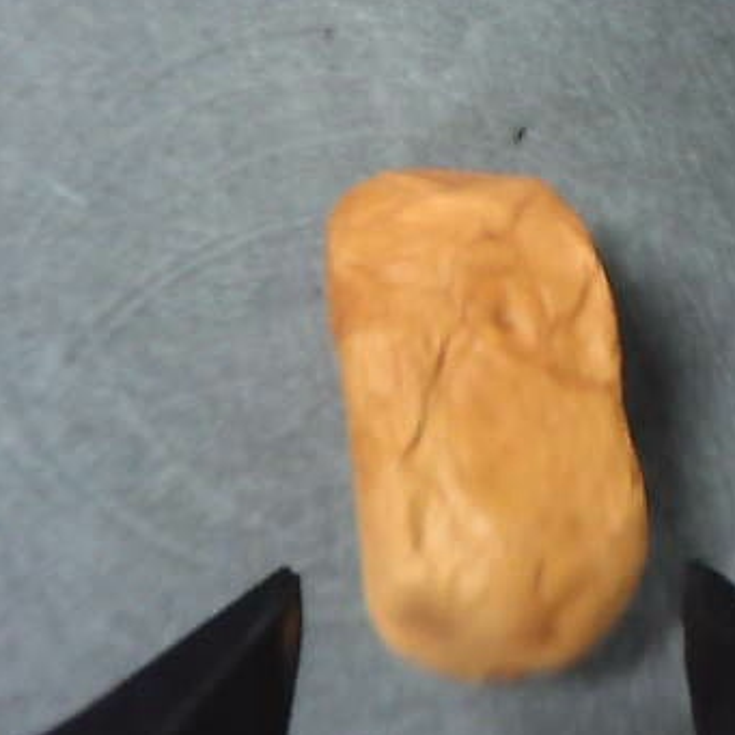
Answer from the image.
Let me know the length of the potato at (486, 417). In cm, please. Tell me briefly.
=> The estimate for the length of the potato at (486, 417) is 8.6cm.
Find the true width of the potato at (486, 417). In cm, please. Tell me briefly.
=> The potato at (486, 417) measures 4.5cm across.
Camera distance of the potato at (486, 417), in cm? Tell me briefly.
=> The range from the camera to the potato at (486, 417) is 15.1cm.
